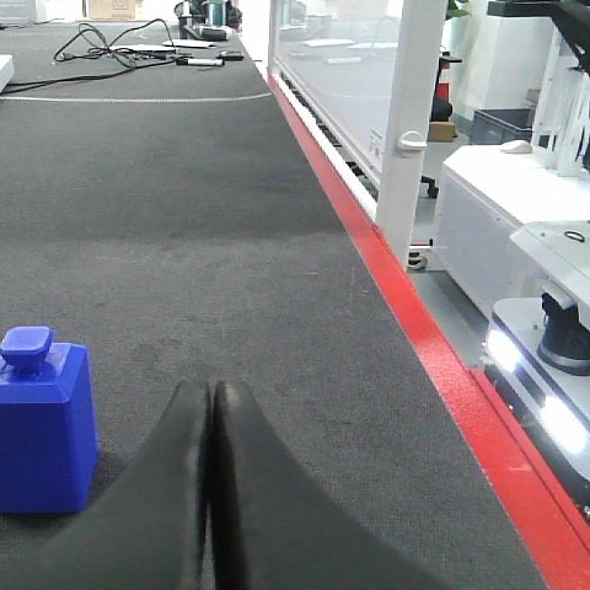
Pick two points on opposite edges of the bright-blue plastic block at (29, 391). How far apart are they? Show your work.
Actual span ≈ 9.2 cm
Edge pixels: (23, 326), (42, 511)
Span in the image = √((42 − 23)² + (511 − 326)²) = 186 px
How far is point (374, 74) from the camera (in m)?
0.712
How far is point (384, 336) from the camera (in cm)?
45.0
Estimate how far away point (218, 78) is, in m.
1.531
